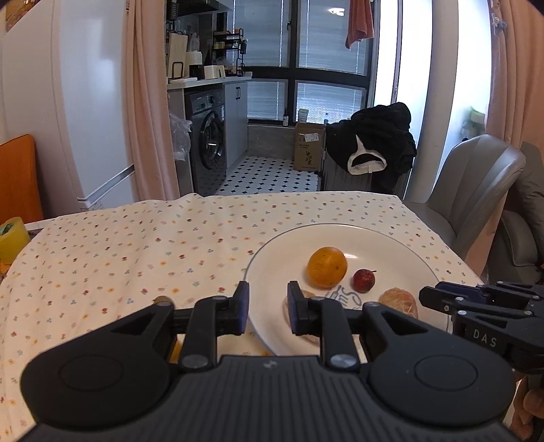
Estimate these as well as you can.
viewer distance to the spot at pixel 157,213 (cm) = 37
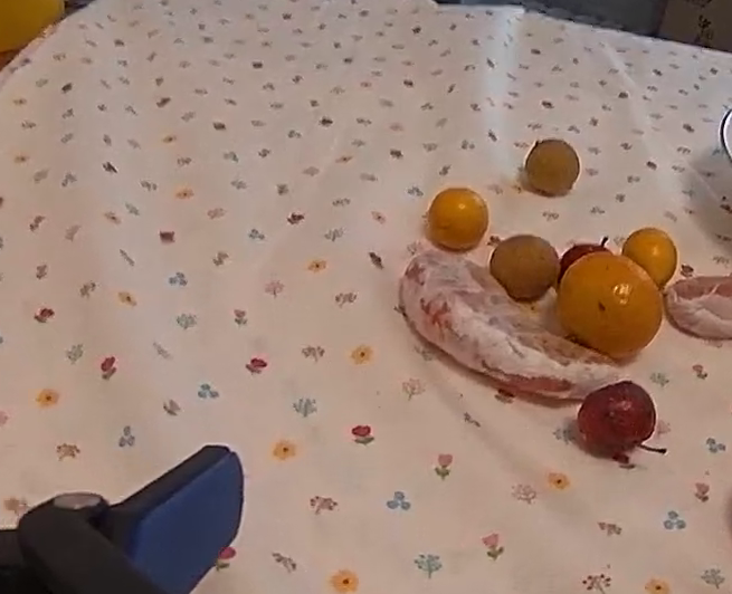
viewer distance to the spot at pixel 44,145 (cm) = 36
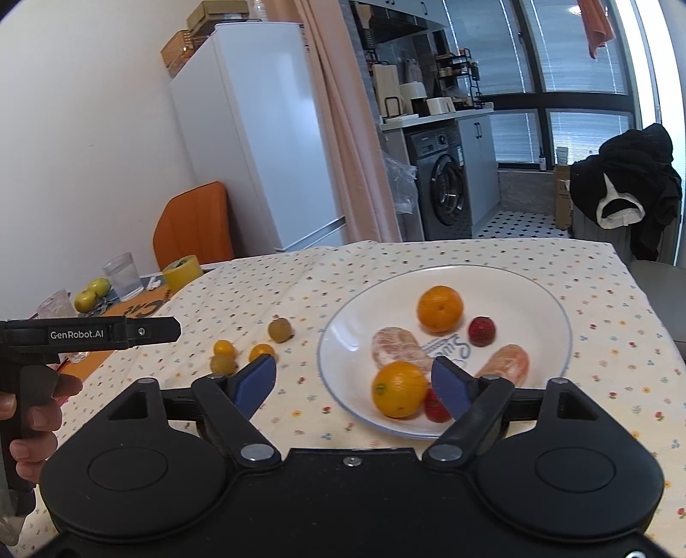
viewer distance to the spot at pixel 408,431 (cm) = 18
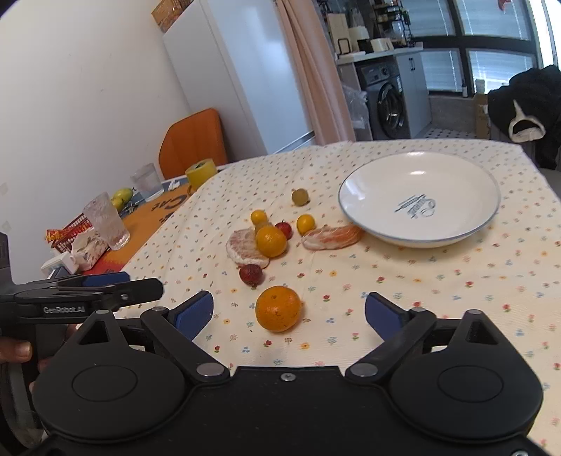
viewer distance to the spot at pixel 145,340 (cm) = 8
